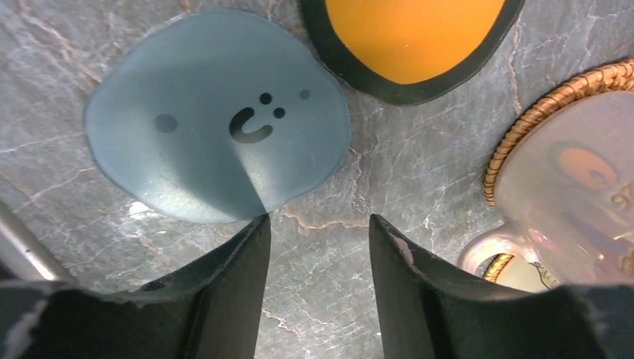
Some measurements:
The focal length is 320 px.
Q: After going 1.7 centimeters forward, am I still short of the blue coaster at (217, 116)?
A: nope
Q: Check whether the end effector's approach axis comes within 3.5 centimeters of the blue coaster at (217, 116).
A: nope
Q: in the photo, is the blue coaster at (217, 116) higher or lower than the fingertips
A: higher
